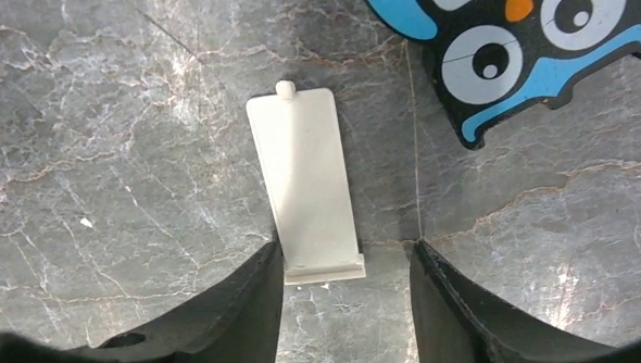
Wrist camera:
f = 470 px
i need the depth for the spot at pixel <409, 21>

9.8cm

From this vantage point, how far off is the spot at pixel <59, 4>?

12.0cm

Distance of the spot at pixel <162, 49> from the lens?

12.3cm

